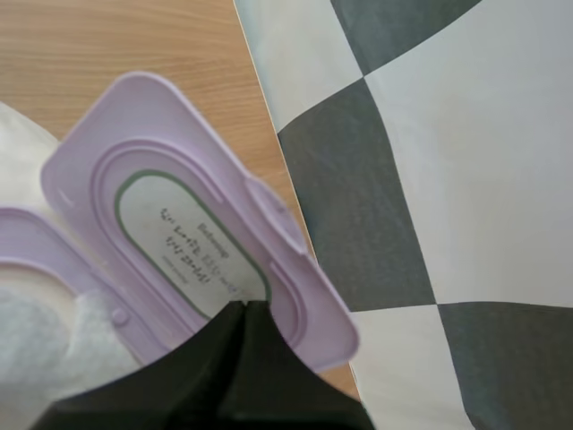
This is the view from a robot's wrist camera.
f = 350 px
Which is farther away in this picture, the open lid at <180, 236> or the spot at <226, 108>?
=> The spot at <226, 108>, it's more distant.
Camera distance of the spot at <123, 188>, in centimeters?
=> 12.2 cm from the camera.
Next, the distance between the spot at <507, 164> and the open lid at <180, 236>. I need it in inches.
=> I get 6.1 in.
